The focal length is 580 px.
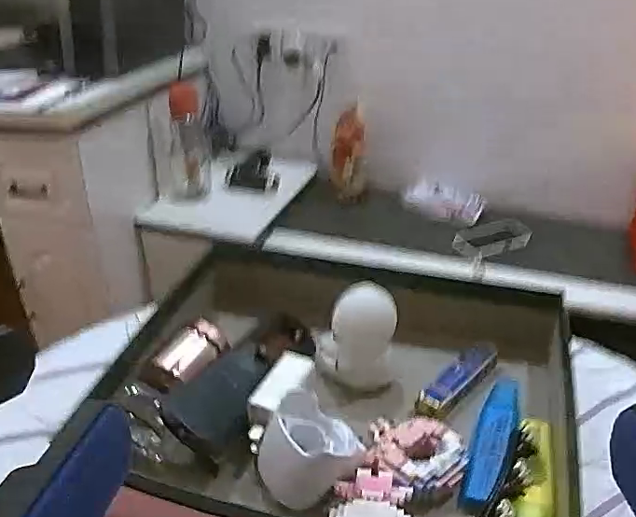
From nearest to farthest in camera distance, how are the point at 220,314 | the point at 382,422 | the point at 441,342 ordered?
the point at 382,422 → the point at 441,342 → the point at 220,314

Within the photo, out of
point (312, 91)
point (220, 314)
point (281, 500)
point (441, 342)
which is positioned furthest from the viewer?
point (312, 91)

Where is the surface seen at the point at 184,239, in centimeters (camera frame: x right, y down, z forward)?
(-29.0, -4.0, 122.4)

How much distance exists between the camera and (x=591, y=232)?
4.073ft

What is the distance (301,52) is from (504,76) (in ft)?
1.584

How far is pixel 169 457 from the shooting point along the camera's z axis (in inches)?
12.88

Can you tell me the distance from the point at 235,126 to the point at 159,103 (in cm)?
27.9

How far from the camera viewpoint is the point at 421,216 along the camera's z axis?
1311mm

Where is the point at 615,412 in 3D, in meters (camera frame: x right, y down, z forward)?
(0.208, 0.111, 0.359)

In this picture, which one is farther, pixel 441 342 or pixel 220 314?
pixel 220 314

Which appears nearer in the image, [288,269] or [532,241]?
[288,269]

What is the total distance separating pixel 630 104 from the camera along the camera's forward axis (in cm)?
113.1

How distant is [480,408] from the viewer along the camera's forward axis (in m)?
0.376

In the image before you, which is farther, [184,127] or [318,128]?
[318,128]

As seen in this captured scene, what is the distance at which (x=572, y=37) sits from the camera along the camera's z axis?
3.642 ft

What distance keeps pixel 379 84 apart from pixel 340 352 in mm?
1056

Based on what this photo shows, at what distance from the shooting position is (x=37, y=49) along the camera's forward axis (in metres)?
1.418

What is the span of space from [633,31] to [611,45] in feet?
0.207

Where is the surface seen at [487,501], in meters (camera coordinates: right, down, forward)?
(0.093, 0.137, 0.294)

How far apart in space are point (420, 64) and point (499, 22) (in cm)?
21.0

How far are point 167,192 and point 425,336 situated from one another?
1005 mm

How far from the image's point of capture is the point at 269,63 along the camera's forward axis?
4.482 feet

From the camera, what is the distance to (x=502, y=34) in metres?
1.162
